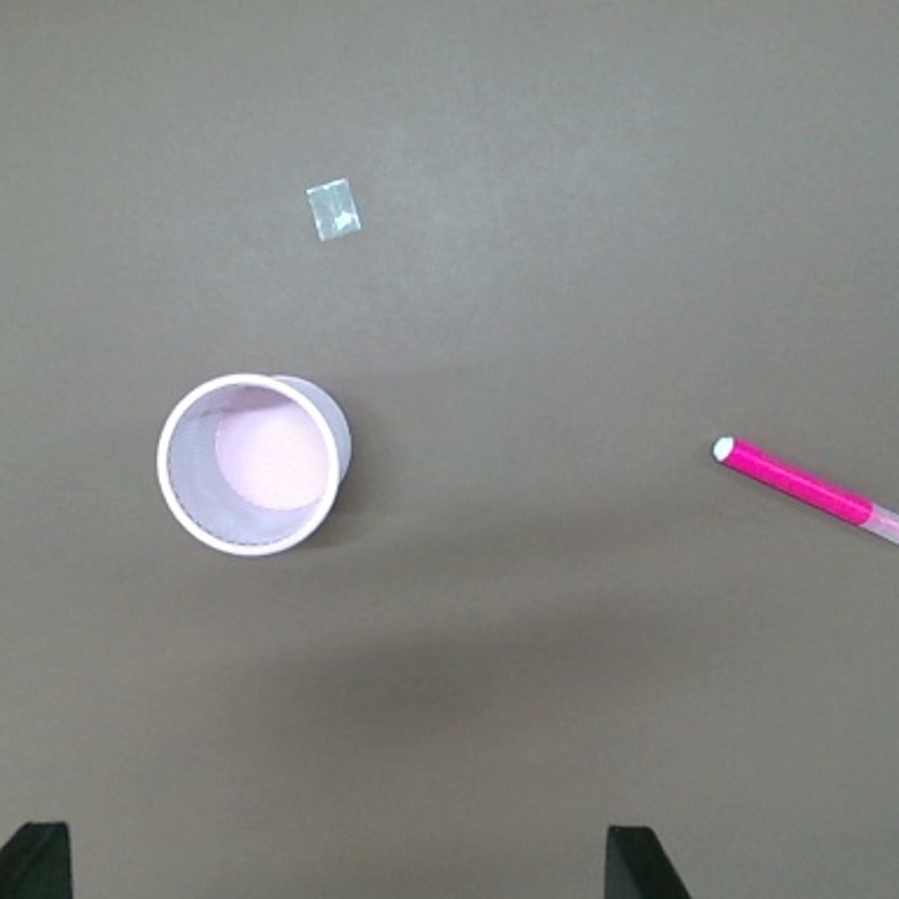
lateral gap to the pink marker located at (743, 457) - right: 0.207m
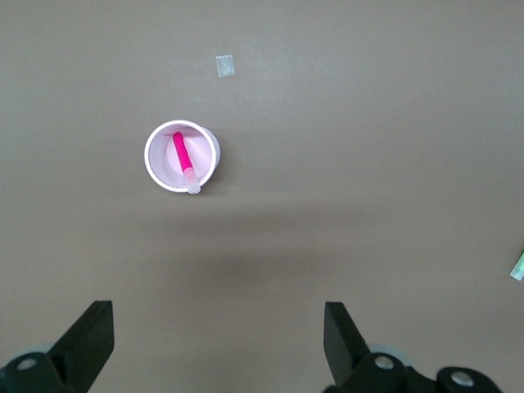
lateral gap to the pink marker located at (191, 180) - left: 0.054m
